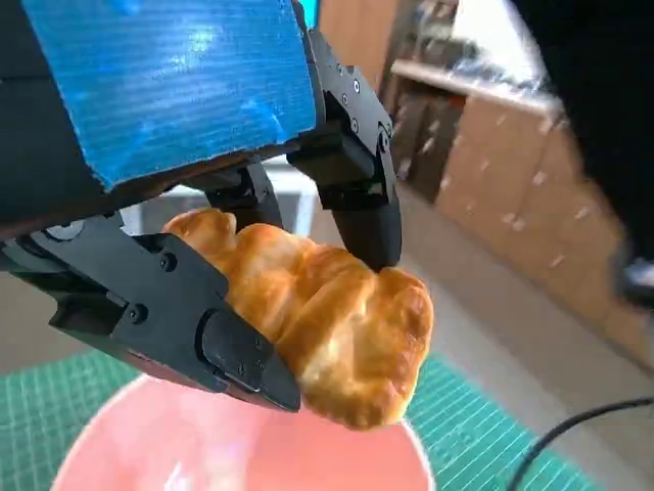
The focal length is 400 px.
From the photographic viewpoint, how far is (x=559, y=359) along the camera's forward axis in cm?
161.1

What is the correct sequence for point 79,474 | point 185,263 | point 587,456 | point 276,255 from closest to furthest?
point 185,263 < point 276,255 < point 79,474 < point 587,456

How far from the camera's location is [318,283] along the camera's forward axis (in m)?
0.142

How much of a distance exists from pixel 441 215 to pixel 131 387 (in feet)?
8.847

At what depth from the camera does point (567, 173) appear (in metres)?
1.961

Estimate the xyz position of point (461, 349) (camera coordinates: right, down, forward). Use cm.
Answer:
(53.9, 40.3, 159.1)

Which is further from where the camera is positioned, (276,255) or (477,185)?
(477,185)

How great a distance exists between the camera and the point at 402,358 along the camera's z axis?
0.446 ft

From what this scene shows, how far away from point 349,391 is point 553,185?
7.390 feet

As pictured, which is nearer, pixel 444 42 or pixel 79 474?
pixel 79 474

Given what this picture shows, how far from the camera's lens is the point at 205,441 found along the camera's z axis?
0.292 meters

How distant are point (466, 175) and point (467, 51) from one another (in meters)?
0.952

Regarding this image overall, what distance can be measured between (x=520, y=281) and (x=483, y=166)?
74.2cm

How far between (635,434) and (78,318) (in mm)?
1711

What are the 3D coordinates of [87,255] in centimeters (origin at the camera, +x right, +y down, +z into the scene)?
(-4.4, 0.1, 7.4)

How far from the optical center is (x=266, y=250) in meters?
0.141

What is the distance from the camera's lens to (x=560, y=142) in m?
1.992

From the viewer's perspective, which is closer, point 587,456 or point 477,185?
point 587,456

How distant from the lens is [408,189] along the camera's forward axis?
314.4cm

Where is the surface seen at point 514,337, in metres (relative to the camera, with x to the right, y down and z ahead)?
(0.805, 0.379, 1.700)

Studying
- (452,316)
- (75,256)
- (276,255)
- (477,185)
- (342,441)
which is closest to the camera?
(75,256)

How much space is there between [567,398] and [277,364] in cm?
165.4

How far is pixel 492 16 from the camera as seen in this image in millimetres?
2606
